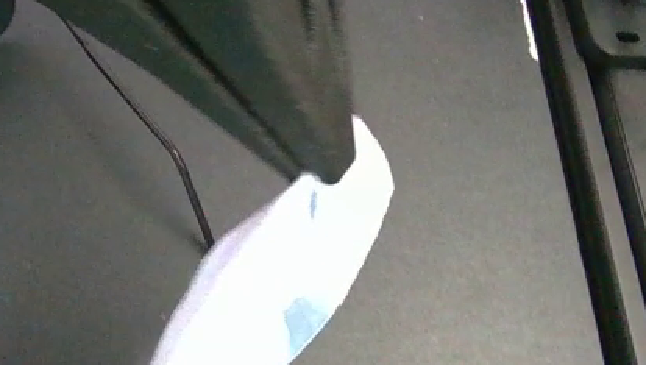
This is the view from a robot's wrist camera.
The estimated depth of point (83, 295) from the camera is 9.5 in.
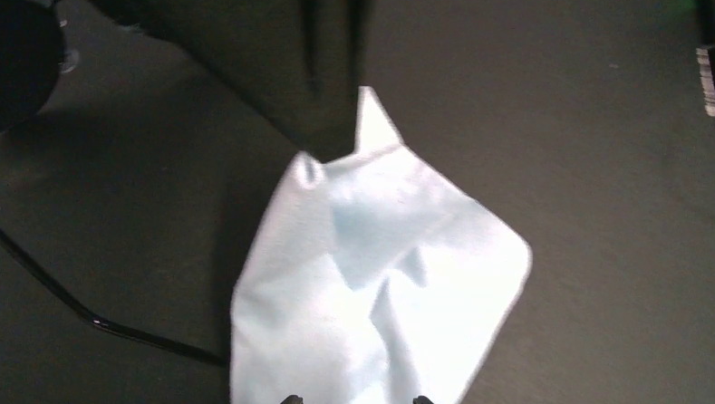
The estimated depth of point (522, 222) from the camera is 6.7 in.
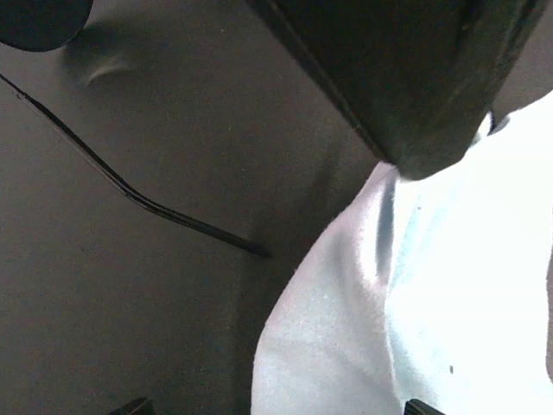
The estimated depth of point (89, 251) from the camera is 6.0 in.
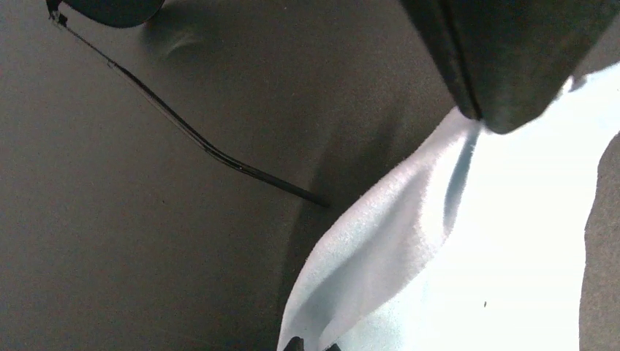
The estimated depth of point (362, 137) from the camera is 5.1 in.
